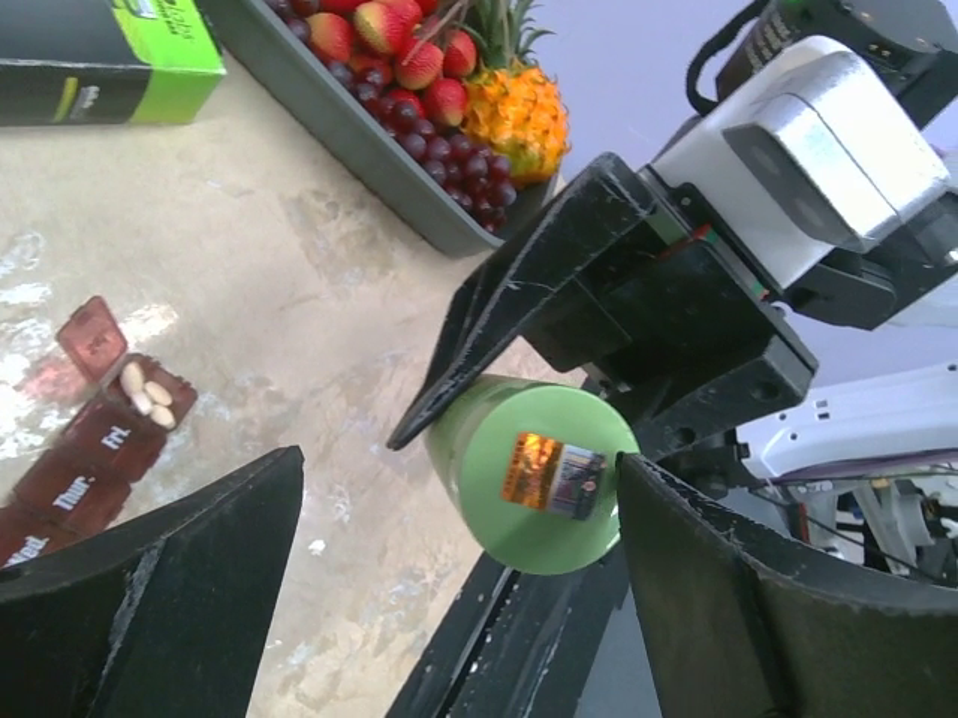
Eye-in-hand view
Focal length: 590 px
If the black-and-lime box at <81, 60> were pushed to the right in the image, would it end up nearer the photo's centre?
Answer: yes
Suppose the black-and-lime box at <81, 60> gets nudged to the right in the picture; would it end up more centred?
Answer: yes
